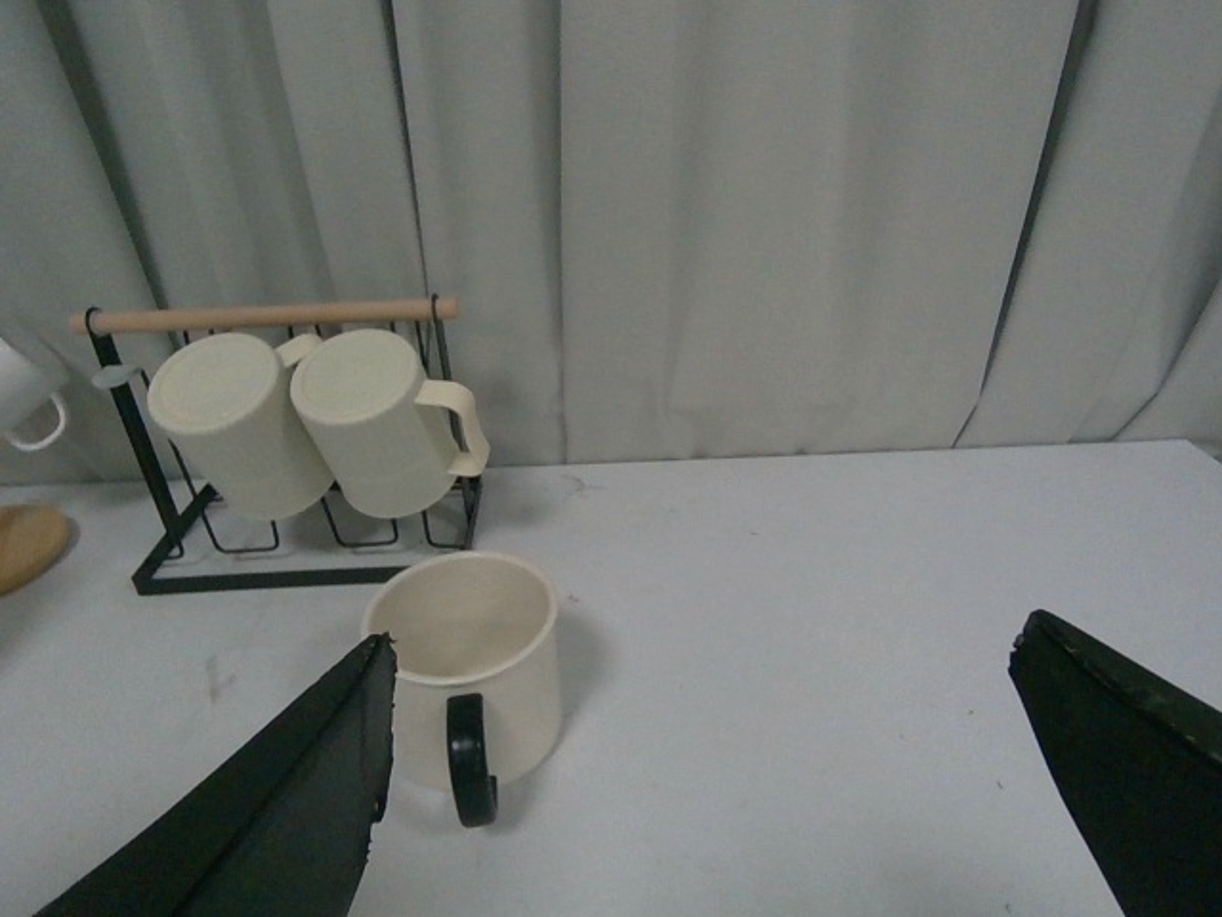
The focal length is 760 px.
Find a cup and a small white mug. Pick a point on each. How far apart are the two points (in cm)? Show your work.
Cup: pixel (468, 619), depth ≈ 43.0 cm
Small white mug: pixel (218, 396), depth ≈ 42.8 cm
Gap in the image plane ≈ 19.0 cm
Depth gap = 43.0 - 42.8 = 0.2 cm
Distance = √(gap in the image plane² + depth gap²) = √(19.0² + 0.2²) = 19.0 cm
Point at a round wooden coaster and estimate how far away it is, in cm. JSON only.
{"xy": [35, 533], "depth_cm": 56.9}
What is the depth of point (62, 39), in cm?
46.2
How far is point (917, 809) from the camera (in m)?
0.368
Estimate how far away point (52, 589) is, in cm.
53.0
